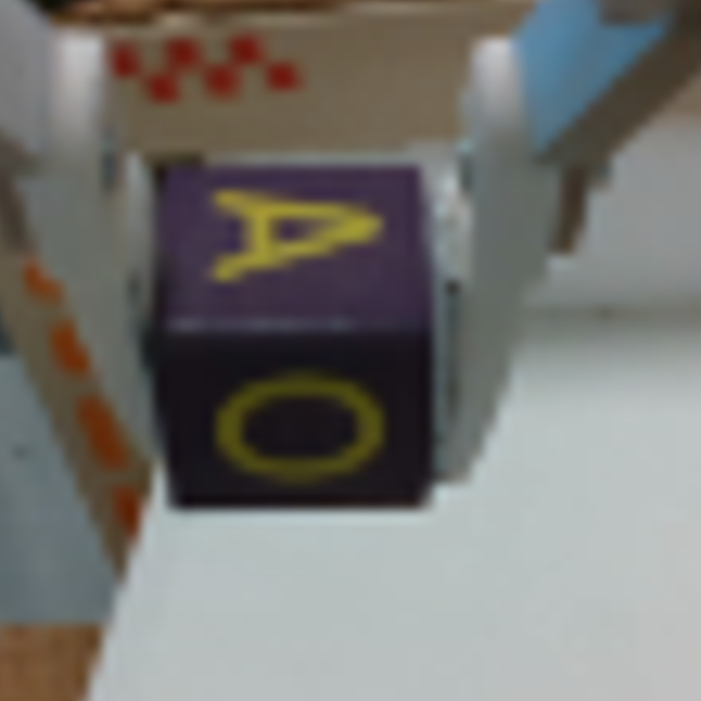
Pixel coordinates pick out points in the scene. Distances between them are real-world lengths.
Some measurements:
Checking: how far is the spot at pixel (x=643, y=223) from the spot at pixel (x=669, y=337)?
About 33 mm.

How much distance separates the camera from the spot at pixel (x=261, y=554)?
Around 342 mm.

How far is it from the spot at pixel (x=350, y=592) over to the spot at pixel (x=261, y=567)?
roughly 26 mm

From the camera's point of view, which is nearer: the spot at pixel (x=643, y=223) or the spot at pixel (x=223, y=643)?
It looks like the spot at pixel (x=223, y=643) is nearer.

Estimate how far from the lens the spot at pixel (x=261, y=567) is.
Roughly 339 mm.

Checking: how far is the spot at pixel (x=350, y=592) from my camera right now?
Maybe 328 mm.

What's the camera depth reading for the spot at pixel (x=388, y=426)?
Estimated at 187 mm.

